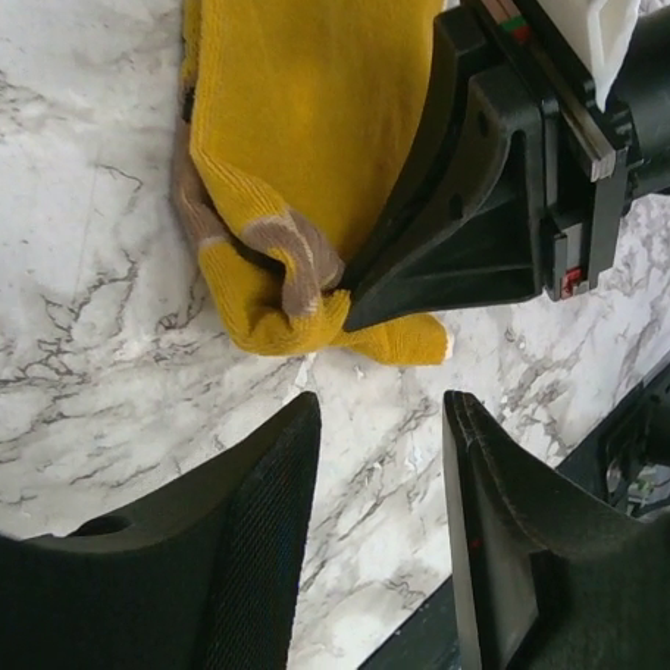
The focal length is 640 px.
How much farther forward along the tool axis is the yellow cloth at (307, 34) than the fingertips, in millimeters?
157 millimeters
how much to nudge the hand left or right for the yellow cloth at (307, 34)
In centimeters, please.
left by 3.1 centimeters
